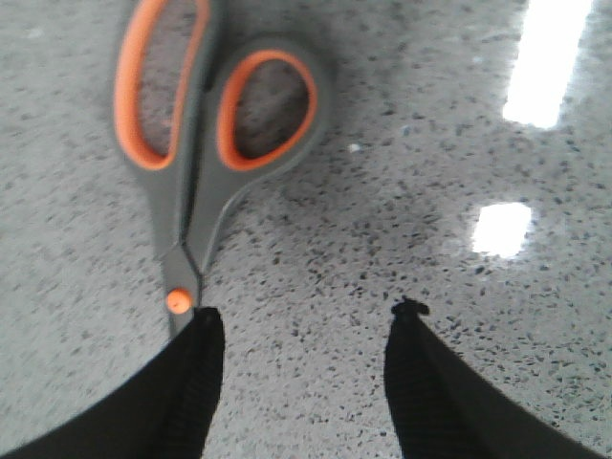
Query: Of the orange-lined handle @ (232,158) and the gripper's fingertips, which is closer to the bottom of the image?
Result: the gripper's fingertips
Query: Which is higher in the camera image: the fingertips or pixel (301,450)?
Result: the fingertips
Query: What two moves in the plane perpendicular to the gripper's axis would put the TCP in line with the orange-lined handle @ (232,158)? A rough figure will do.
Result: 3 cm left, then 3 cm up
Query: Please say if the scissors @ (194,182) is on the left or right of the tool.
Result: left
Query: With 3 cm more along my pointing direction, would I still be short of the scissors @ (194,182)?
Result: yep
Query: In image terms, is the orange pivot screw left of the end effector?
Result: yep
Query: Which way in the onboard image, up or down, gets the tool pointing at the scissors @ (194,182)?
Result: up
